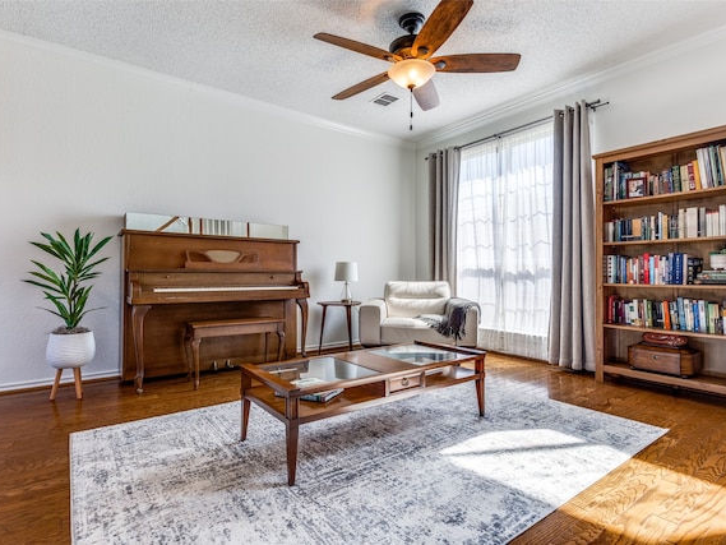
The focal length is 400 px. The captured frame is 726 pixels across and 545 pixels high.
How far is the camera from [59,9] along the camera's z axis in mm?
2827

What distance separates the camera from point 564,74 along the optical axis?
3693 mm

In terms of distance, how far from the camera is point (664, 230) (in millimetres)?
3081

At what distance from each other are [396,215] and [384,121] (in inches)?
50.4

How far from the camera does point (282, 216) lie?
15.0 feet

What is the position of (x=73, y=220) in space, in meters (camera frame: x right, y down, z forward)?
(-2.41, -0.44, 3.41)

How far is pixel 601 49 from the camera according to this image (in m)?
3.25

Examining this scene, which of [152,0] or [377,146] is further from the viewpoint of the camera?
[377,146]

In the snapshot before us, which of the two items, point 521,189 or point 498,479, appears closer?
point 498,479

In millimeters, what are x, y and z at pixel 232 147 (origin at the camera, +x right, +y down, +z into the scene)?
(-1354, -1305, 4229)

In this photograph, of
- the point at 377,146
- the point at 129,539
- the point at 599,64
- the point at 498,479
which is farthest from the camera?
the point at 377,146

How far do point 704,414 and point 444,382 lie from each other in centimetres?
177

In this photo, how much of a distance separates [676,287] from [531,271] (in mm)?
1381

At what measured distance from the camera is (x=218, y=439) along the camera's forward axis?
2227 millimetres

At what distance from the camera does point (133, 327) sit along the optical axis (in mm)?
3215

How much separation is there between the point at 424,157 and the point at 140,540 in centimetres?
520

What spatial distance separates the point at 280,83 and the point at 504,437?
357cm

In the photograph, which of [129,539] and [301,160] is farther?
[301,160]

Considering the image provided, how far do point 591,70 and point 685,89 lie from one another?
77 cm

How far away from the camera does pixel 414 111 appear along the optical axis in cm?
456

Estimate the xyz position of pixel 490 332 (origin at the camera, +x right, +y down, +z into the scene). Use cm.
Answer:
(149, 70, 465)

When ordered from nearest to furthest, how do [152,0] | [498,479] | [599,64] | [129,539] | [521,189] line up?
[129,539], [498,479], [152,0], [599,64], [521,189]

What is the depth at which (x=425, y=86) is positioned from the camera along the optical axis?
2961mm
